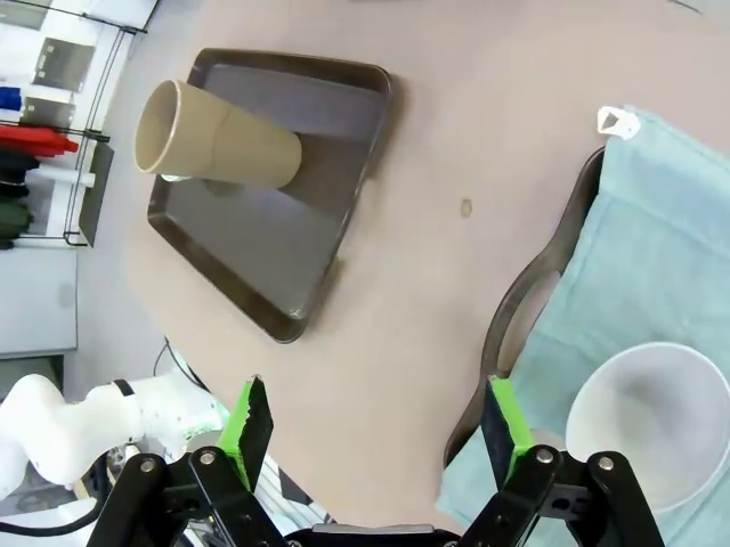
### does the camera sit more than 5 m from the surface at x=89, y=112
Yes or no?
No

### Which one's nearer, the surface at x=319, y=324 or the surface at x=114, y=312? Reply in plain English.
I'd say the surface at x=319, y=324.

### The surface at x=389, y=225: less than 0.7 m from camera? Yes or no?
Yes

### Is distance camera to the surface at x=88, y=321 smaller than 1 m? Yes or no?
No

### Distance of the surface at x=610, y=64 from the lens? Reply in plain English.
Somewhere near 0.25 m.

